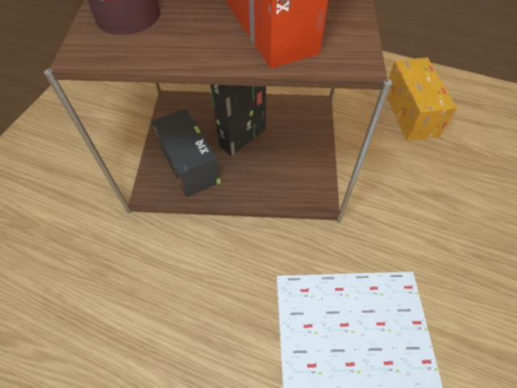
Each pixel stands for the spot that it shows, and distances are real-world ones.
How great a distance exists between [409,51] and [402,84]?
1767mm

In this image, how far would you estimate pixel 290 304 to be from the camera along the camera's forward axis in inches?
22.48

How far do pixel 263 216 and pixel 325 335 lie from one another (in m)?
0.210

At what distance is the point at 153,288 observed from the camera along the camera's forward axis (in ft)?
1.921

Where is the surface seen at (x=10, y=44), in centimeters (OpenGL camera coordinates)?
(-147.9, 89.5, -231.4)

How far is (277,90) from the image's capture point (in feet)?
2.663

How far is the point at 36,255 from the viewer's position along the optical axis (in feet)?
2.017

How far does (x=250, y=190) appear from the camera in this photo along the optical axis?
66.6 centimetres

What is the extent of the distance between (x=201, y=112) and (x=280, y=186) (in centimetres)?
23.0

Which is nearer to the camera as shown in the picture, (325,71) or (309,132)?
(325,71)

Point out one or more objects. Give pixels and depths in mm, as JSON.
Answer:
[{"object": "box", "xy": [238, 115], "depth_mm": 641}]

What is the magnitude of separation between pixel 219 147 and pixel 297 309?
0.324m

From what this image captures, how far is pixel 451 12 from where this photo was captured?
245.5cm

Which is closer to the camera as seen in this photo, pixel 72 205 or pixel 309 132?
pixel 72 205

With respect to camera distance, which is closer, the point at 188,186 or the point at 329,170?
the point at 188,186

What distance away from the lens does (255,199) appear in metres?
0.656

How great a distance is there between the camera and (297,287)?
58.5cm

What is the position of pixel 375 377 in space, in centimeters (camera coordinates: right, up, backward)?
(15.6, -24.5, -51.8)
